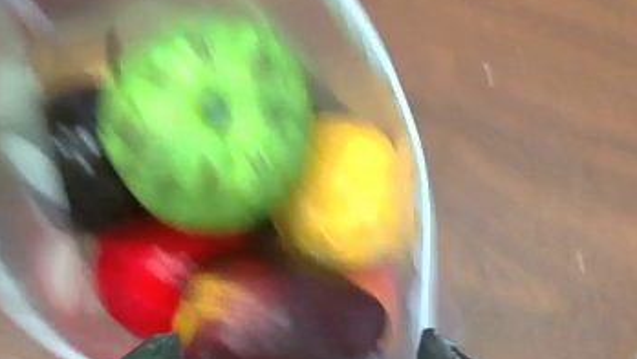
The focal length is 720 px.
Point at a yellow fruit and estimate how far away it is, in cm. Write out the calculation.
Position in the image: (348, 213)
Edges: (324, 264), (382, 131)
Span in pixels = sqrt((382 - 324)^2 + (264 - 131)^2) = 145 px
True span ≈ 5.6 cm
Distance from the camera = focal length * true span / span in pixels = 720 * 5.6 / 145 = 27.8 cm
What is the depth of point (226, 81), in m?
0.236
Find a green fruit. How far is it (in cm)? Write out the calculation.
Position in the image: (205, 118)
Edges: (190, 230), (220, 18)
Span in pixels = sqrt((220 - 190)^2 + (230 - 18)^2) = 214 px
True span ≈ 7.2 cm
Distance from the camera = focal length * true span / span in pixels = 720 * 7.2 / 214 = 24.2 cm
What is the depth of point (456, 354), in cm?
13.5
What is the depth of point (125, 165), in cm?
24.2
